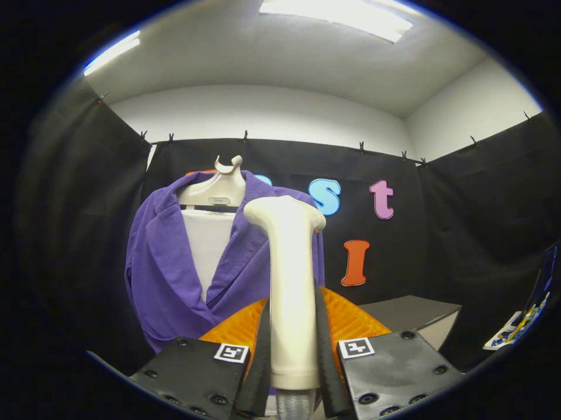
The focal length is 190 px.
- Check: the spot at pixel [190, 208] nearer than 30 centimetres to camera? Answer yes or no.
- No
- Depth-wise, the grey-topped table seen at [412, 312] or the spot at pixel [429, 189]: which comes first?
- The grey-topped table seen at [412, 312]
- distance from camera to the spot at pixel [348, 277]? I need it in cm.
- ~97.3 centimetres
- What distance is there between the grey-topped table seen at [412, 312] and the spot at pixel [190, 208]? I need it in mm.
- ~793 millimetres
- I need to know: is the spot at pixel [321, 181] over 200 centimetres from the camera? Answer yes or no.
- No
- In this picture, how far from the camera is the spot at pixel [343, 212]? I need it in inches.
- ~42.7 inches
